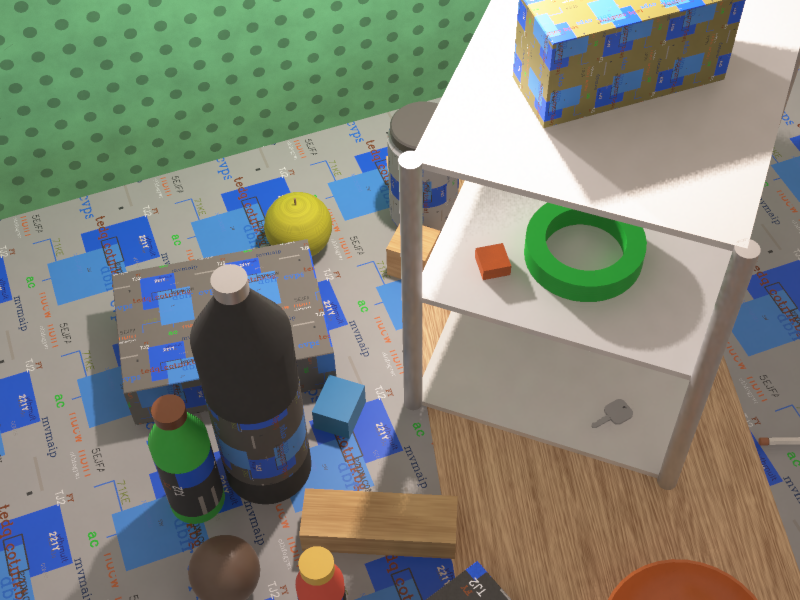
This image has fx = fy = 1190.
the ball at (224, 569) depth value	108 cm
the block at (379, 523) depth value	113 cm
the surface at (158, 94) depth value	147 cm
the bottle at (319, 576) depth value	99 cm
the surface at (536, 366) depth value	127 cm
